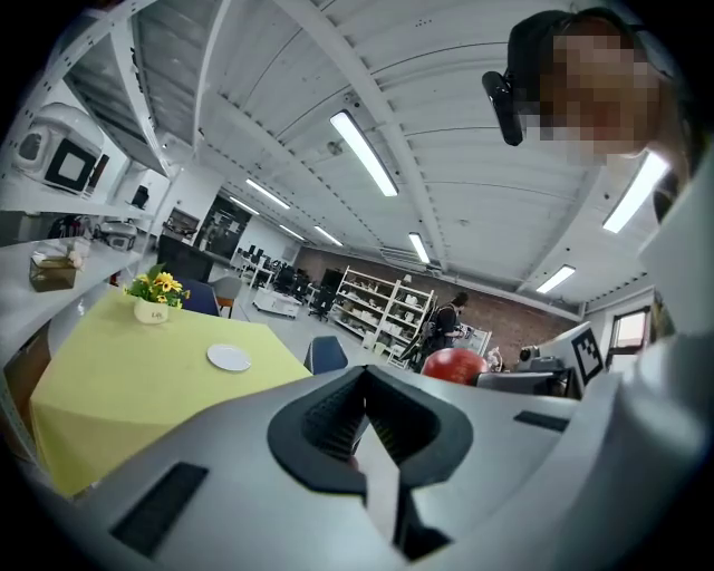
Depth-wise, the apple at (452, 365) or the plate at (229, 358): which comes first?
apple
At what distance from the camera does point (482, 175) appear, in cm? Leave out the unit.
151.9
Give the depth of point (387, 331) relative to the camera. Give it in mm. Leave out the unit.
4396
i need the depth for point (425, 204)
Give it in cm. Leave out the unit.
234.5
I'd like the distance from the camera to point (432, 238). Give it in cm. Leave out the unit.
306.5
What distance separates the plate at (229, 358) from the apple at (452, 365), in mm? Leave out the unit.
639
